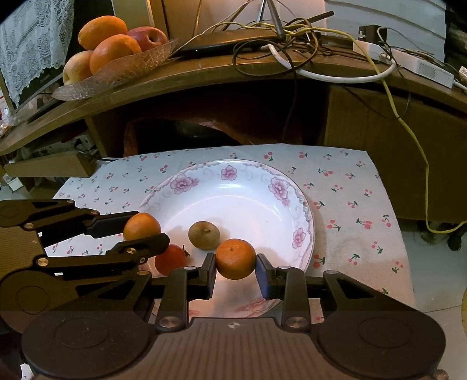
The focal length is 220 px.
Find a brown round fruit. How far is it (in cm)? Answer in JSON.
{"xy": [204, 235], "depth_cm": 19.2}
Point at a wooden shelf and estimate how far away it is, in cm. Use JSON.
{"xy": [204, 73], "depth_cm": 23.3}
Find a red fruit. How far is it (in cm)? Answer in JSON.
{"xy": [171, 260], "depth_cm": 17.7}
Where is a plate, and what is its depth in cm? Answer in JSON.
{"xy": [248, 202], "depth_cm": 23.2}
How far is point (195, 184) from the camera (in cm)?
25.1
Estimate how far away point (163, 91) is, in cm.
26.5
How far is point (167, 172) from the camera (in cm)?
30.9
